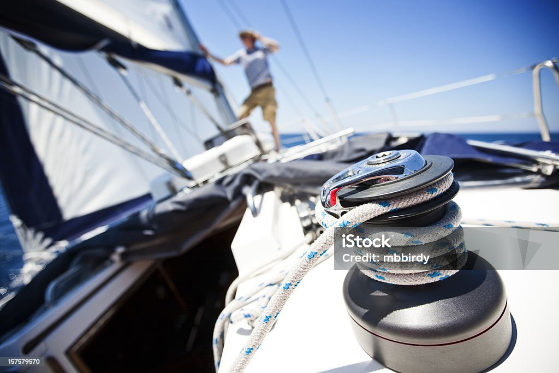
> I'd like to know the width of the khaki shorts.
48 cm
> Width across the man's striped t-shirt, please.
56 cm
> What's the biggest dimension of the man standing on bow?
171 cm
